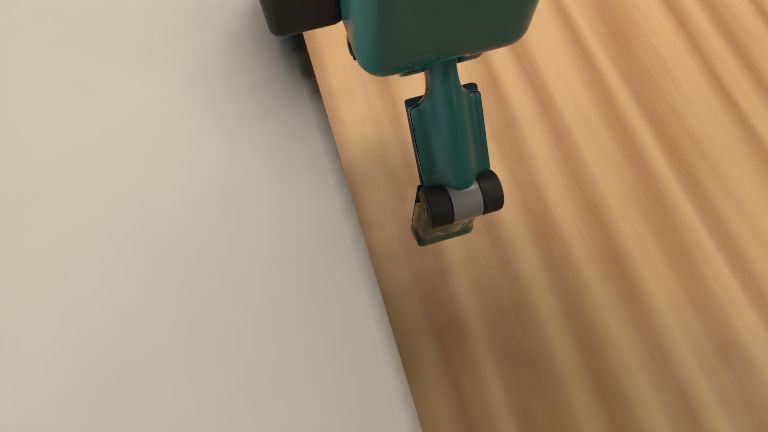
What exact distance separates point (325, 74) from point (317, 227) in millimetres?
232

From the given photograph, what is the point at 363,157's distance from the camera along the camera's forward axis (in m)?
0.29

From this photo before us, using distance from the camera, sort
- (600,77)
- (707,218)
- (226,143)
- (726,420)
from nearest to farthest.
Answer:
(226,143), (726,420), (707,218), (600,77)

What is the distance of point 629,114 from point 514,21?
23.0cm

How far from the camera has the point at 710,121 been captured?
0.993ft

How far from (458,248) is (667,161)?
0.498 ft

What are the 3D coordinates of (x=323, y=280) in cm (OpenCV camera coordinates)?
(-1.5, 1.6, 10.9)

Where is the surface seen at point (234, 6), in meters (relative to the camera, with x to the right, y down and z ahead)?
(-0.048, -0.067, 0.142)

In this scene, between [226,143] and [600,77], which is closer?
[226,143]

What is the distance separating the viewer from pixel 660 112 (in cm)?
30.6

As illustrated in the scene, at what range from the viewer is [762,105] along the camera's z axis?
307 mm

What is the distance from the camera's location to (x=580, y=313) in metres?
0.26

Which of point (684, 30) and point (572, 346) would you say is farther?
point (684, 30)

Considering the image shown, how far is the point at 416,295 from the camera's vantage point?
260mm

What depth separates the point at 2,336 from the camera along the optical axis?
0.344 feet

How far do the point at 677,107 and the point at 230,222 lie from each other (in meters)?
0.32

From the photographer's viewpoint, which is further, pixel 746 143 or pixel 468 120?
pixel 746 143

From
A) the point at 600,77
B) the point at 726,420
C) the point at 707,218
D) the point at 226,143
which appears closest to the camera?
the point at 226,143

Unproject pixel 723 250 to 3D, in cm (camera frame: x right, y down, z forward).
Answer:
(20.4, 2.1, 26.9)

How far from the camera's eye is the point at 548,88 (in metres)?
0.31

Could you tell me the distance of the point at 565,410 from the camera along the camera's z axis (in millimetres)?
237

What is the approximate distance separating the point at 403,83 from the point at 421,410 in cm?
21.2
